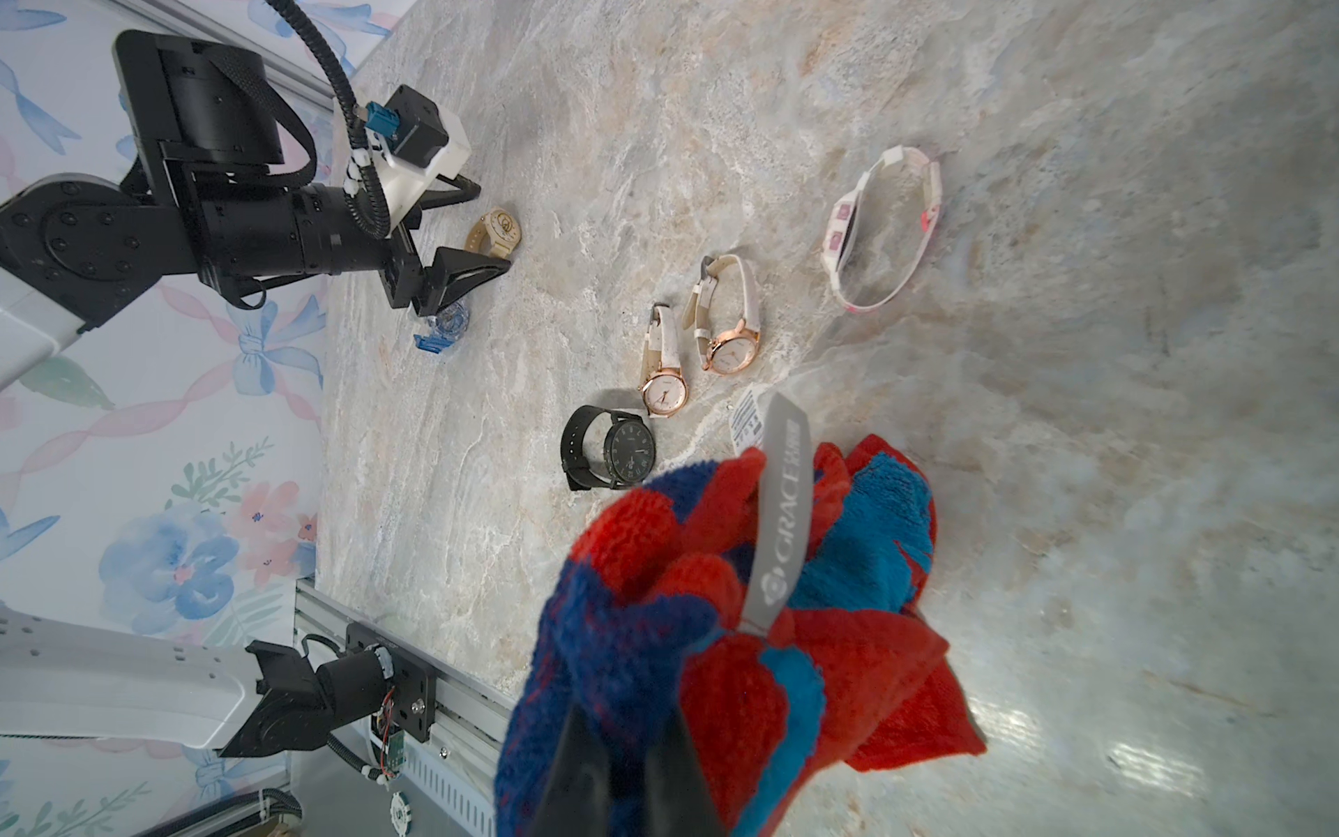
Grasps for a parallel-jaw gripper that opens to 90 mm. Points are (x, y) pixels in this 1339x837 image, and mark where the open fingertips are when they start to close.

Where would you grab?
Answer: [[706, 384], [757, 245]]

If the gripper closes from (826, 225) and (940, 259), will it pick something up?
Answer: Yes

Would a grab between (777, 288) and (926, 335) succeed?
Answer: No

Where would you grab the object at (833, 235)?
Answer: [[824, 223], [949, 254]]

